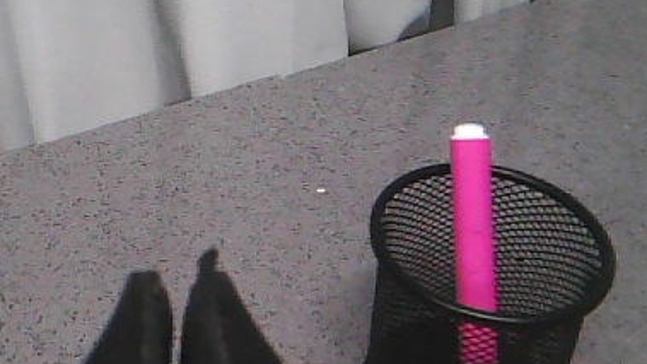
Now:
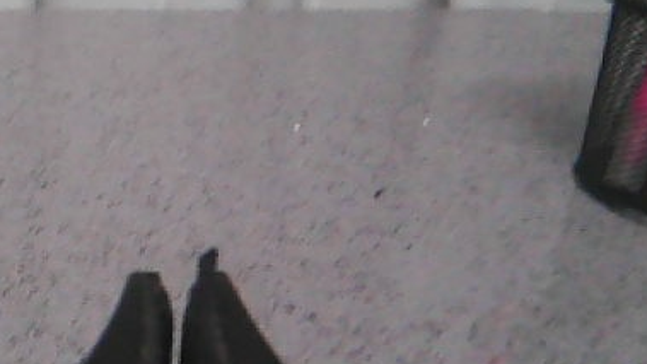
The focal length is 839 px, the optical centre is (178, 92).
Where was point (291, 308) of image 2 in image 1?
out of view
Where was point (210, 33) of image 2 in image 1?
out of view
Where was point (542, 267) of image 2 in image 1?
out of view
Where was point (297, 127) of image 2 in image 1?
out of view
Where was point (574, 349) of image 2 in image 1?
out of view
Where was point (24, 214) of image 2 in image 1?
out of view
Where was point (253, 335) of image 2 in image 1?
on the gripper
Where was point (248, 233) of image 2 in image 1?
out of view
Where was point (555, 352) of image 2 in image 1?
out of view
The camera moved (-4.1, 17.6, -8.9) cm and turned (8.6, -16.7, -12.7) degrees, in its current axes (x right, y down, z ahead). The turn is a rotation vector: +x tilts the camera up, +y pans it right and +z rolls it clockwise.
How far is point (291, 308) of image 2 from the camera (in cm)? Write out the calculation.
Same point in image 1: out of view, so can't triangulate
Depth by eye ≈ 31.0 cm
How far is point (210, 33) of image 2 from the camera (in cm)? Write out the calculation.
Same point in image 1: out of view, so can't triangulate
Depth by eye ≈ 58.1 cm
